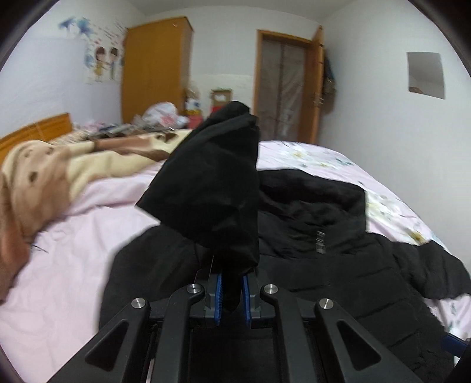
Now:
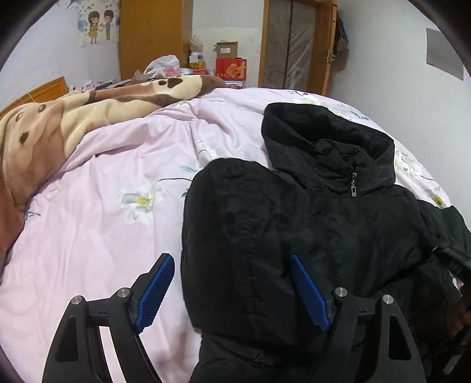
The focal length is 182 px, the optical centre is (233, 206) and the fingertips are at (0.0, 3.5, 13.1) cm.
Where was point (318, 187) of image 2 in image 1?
[286, 248]
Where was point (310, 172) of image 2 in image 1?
[280, 235]
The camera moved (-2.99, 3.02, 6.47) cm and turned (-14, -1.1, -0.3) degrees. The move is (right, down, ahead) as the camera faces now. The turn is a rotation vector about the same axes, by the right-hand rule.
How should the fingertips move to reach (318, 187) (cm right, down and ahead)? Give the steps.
In image 1: (286, 248)
Lens distortion: too large to triangulate
Depth: about 26.1 cm
Right of the camera: about 13.4 cm
Down from the camera: about -2.9 cm
From the fingertips = (right, down, depth) - fingertips = (13.4, -2.9, 26.1) - (0.0, 3.5, 13.1) = (13.4, -6.4, 13.0) cm
Between the fingers? no
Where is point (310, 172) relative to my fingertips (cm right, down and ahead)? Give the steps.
In image 1: (280, 235)
Lens distortion: too large to triangulate
Depth: about 27.6 cm
Right of the camera: about 12.7 cm
Down from the camera: about -5.6 cm
From the fingertips = (right, down, depth) - fingertips = (12.7, -5.6, 27.6) - (0.0, 3.5, 13.1) = (12.7, -9.1, 14.5) cm
Between the fingers? no
